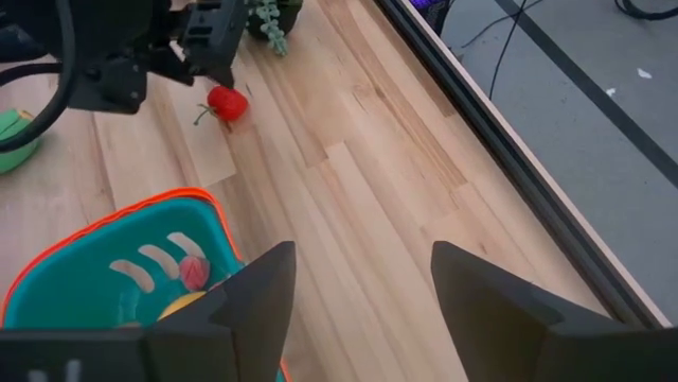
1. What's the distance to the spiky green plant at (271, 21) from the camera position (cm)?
39.2 cm
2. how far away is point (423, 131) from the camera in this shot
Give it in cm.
38.2 cm
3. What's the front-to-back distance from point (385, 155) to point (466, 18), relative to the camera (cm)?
117.6 cm
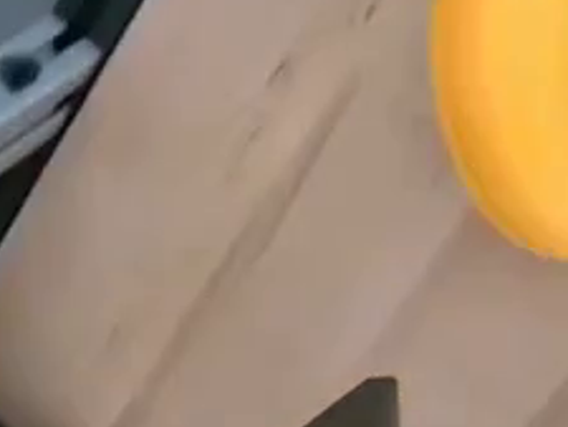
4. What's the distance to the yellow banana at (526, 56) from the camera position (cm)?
16.8 cm
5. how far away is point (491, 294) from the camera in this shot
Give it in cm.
20.7 cm
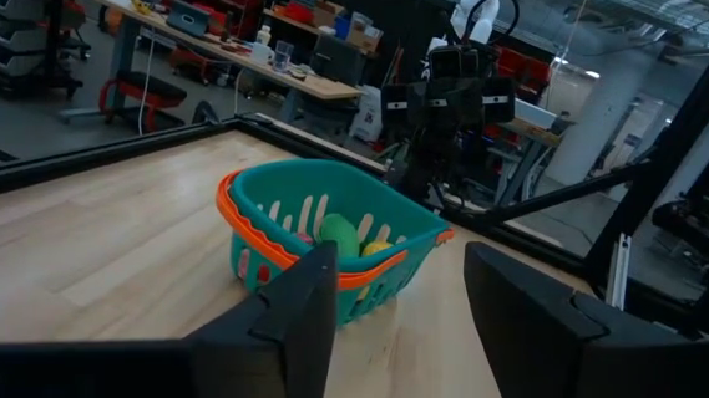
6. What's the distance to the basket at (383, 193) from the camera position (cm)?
48.2 cm
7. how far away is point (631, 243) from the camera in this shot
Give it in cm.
69.4 cm
